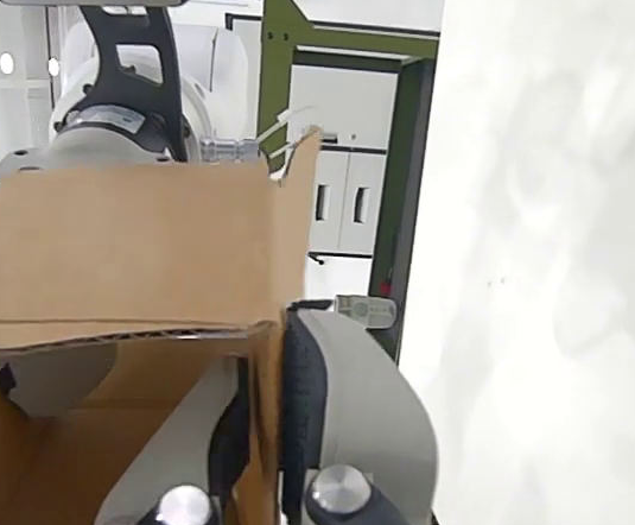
In this picture, how far from the camera is pixel [519, 214]? No need to be exact. -> 16 in.
In this picture, how far from the camera is the carton at [81, 285]? No need to be exact. -> 4 in.
In this picture, how far from the camera is pixel [586, 522]? No need to be exact. -> 12 in.
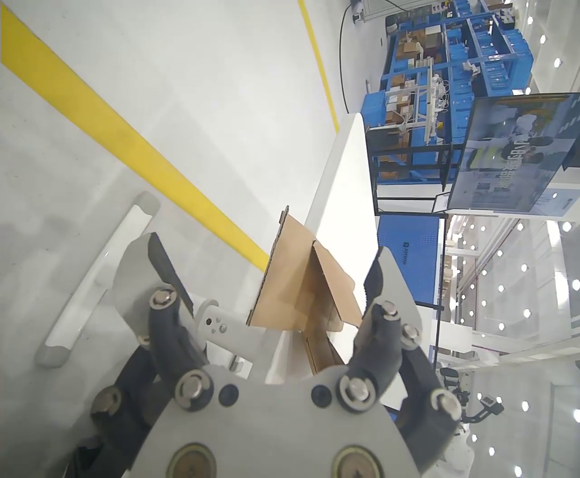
In this picture, how far from the camera is pixel [403, 310]? No need to be exact. -> 4 in.
In this picture, how far from the camera is pixel [350, 230]? No need to be exact. -> 12 in.
In this picture, how far from the camera is the carton at [301, 289]? No need to be exact. -> 7 in.
